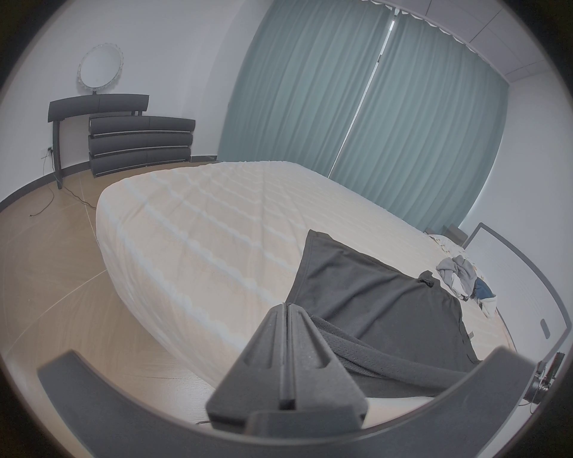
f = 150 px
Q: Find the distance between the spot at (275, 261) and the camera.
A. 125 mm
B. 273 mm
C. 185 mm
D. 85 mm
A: B
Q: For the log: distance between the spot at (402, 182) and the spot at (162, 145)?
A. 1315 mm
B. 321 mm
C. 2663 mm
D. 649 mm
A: C
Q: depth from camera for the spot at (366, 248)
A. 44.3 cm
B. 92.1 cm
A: A
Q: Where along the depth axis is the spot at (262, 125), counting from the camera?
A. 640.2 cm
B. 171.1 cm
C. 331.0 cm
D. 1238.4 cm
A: B
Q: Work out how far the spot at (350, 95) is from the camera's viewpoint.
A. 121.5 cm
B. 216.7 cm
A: A
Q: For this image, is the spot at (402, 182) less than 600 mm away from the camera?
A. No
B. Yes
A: A
